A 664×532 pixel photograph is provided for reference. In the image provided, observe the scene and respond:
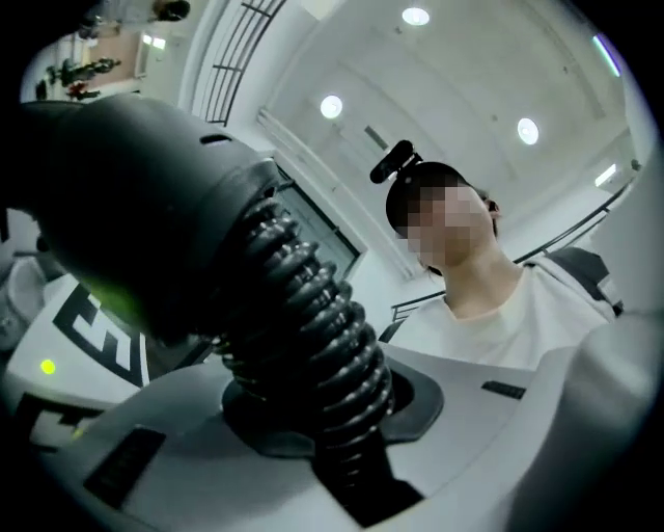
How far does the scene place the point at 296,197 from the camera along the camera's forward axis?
12.864ft

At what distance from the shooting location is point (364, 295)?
3263mm

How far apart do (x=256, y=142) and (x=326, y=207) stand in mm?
2557

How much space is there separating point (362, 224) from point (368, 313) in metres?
2.336

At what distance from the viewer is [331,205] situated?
154.55 inches

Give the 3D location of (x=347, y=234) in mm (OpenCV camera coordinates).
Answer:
(452, -797, 4203)

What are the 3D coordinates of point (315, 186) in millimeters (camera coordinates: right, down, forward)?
(-379, -2020, 3856)

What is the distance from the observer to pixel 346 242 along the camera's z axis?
4285 mm

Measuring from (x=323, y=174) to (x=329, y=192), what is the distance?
1.709 feet

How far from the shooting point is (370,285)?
3542 millimetres

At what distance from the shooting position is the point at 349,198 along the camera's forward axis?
3.905m

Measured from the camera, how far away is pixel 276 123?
332.2cm

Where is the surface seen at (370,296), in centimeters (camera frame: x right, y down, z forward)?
(89.8, 73.5, 337.3)

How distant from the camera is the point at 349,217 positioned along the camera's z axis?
4180 mm

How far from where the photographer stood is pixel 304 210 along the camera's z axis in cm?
391.7
